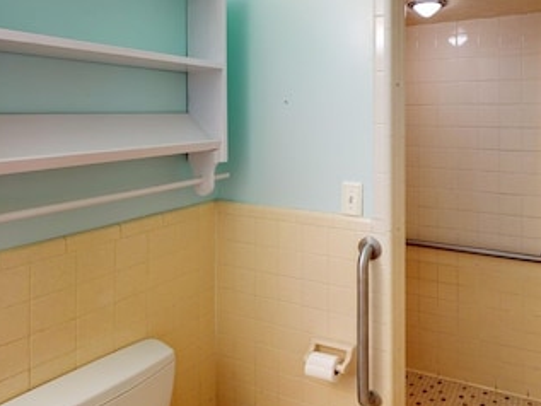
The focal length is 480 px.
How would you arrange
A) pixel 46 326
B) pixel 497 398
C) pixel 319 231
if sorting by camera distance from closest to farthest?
1. pixel 46 326
2. pixel 319 231
3. pixel 497 398

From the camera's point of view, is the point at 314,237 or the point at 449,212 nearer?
the point at 314,237

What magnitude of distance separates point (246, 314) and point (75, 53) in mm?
979

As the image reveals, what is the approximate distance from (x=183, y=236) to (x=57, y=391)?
23.4 inches

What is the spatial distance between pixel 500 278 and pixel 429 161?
0.70 metres

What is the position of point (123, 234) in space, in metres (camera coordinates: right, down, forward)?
(-0.41, 0.09, 1.53)

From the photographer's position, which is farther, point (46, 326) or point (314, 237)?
point (314, 237)

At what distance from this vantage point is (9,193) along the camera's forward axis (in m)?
1.26

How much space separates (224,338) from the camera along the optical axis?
72.4 inches

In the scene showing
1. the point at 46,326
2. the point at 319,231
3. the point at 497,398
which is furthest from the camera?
the point at 497,398

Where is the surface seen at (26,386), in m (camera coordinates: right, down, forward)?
(-0.58, 0.45, 1.30)

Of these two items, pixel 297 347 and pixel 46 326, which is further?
pixel 297 347

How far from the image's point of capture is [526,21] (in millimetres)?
2098

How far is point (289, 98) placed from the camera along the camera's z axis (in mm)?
1641

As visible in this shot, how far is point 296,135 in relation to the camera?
1.63 meters

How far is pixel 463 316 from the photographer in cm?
234

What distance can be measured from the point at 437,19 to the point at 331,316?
1616 mm

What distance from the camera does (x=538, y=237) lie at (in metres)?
2.10

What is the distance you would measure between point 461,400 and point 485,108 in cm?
144

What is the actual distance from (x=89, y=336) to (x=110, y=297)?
0.12 metres

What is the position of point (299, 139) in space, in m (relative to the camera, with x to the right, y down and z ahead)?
(0.10, -0.21, 1.63)

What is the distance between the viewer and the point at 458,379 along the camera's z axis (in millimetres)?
2374

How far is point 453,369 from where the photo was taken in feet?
7.85
